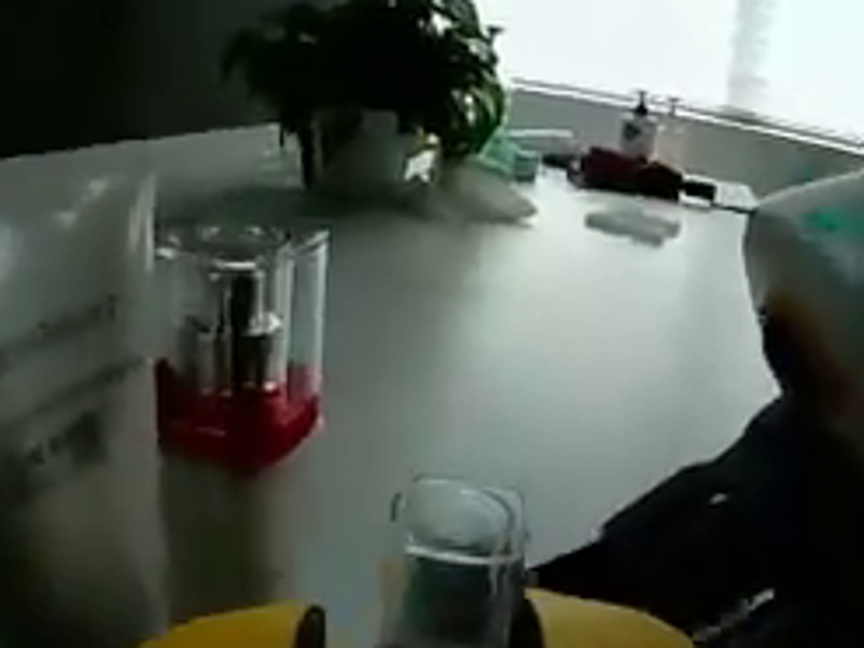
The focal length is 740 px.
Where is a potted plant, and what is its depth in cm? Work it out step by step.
Location: (379, 71)
Edge pixels: (298, 1), (457, 160)
Size in pixels = √((457 - 298)² + (160 - 1)²) = 225 px
True size ≈ 31.0 cm
Distance = focal length · true size / size in pixels = 740 · 31.0 / 225 = 102.0 cm
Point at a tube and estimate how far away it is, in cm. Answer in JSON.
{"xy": [12, 313], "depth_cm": 9.6}
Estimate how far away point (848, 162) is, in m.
2.090
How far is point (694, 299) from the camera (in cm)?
72.3
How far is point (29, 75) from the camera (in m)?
2.743
